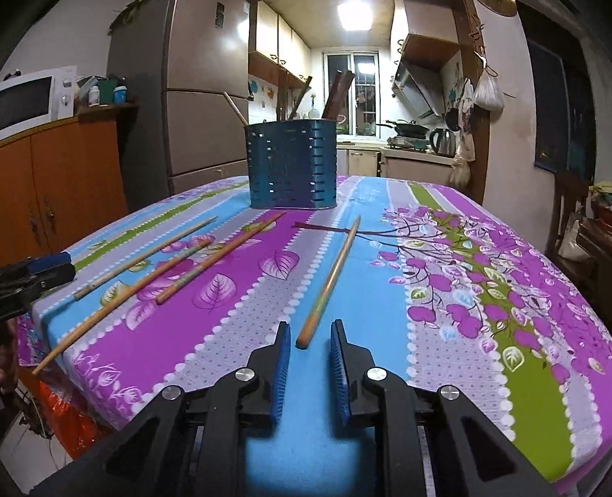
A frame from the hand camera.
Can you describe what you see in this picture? My black gripper is reaching over a table with a striped, leaf-patterned cloth, where several wooden sticks lie near a dark blue basket holding more sticks, with a fridge, cabinets and a window in the kitchen behind.
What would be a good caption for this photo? Chopsticks and a basket on a colorful floral tablecloth in a kitchen.
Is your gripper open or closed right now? The gripper at the bottom of the view is open, with a gap between its two black fingers.
Compute the depth of pixel (478, 295) in camera coordinates. In millimetres, please. 150 mm
